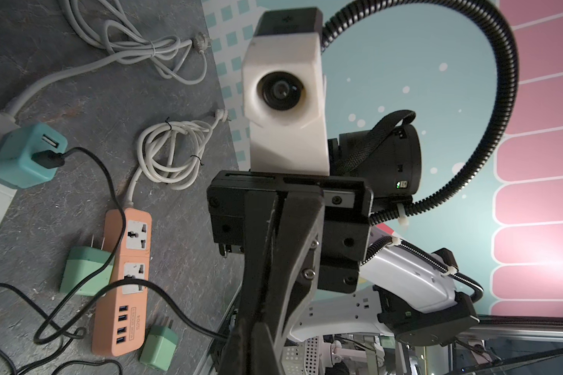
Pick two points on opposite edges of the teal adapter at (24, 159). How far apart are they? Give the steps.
Actual span: about 5.3 cm
Edge pixels: (13, 187), (41, 122)
Apparent span = sqrt((41 - 13)^2 + (187 - 122)^2) = 71 px
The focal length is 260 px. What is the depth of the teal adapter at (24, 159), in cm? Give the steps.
Depth = focal length * actual span / apparent span = 260 * 5.3 / 71 = 19.4 cm
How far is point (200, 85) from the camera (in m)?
0.606
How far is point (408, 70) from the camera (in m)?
0.613
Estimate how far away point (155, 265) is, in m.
0.399
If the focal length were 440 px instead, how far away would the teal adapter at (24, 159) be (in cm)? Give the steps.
Depth = focal length * actual span / apparent span = 440 * 5.3 / 71 = 32.8 cm
